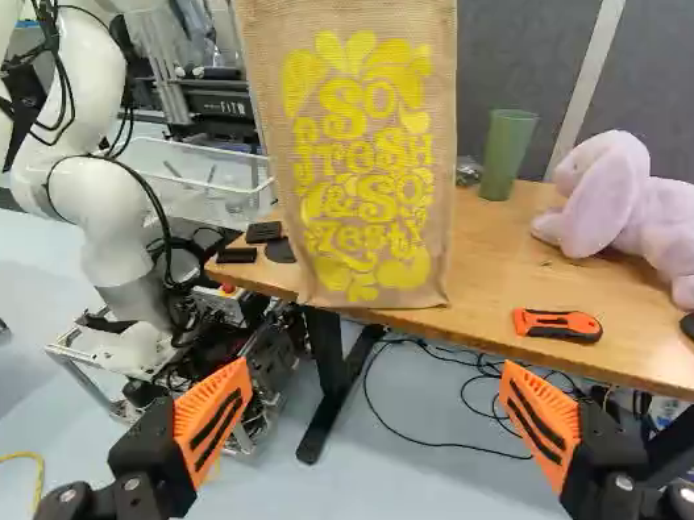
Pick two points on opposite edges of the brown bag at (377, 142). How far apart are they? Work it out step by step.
Real size: about 20.9 cm
Edges: (267, 145), (454, 140)
Size in the image = sqrt((454 - 267)^2 + (145 - 140)^2) = 187 px
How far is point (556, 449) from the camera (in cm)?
12.6
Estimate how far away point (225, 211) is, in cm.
79.2
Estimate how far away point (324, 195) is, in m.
0.362
